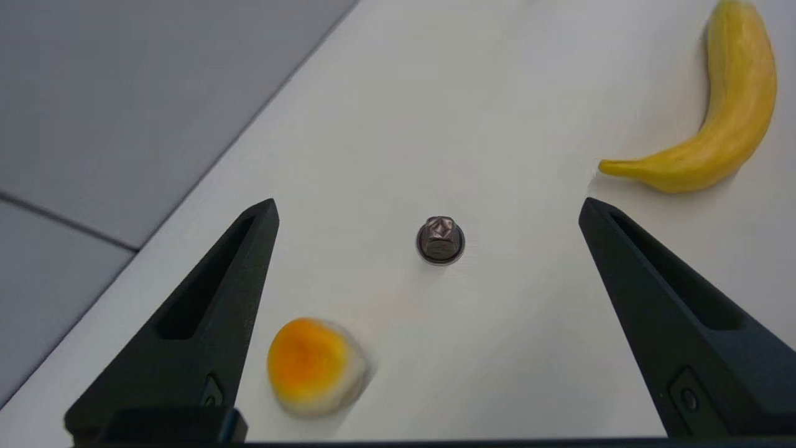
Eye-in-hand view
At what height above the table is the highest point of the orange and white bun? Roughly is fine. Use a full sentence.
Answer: Measured up from the table, the highest point of the orange and white bun is at 0.04m.
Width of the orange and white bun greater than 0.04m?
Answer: Yes.
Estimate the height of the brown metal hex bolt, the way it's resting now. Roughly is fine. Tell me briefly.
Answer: The brown metal hex bolt stands 0.03m high.
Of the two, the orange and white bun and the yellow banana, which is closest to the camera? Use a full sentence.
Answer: From the camera's viewpoint, the closer of the orange and white bun and the yellow banana is the orange and white bun.
